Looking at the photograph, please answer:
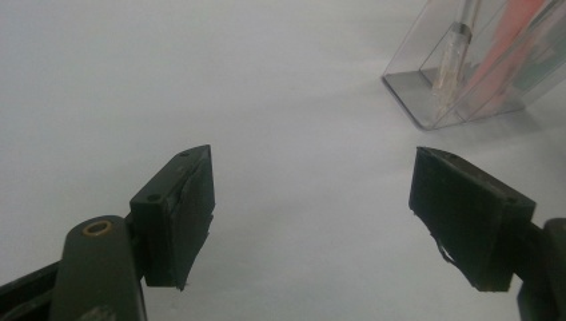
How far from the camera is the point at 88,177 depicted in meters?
0.134

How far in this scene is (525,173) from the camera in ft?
0.673

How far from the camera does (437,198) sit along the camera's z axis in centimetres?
9.0

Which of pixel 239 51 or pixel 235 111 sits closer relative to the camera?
pixel 235 111

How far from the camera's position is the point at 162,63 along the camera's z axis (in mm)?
185

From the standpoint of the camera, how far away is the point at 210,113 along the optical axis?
0.561 ft

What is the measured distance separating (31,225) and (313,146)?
0.138 m

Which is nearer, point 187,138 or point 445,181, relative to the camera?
point 445,181

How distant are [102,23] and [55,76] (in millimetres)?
56

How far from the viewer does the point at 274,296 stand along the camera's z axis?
0.124 meters

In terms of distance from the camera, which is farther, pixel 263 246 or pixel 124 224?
pixel 263 246

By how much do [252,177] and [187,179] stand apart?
0.256 ft

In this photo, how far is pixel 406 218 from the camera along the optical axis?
0.527 ft

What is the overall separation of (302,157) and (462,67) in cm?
11.5

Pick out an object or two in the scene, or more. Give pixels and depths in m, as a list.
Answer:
- holder (407, 84): 0.218 m

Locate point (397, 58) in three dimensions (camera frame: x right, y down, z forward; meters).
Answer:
(0.084, -0.075, 0.213)

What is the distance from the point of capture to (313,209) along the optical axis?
0.496 ft

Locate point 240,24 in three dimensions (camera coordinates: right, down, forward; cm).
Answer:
(-3.3, -10.7, 22.7)
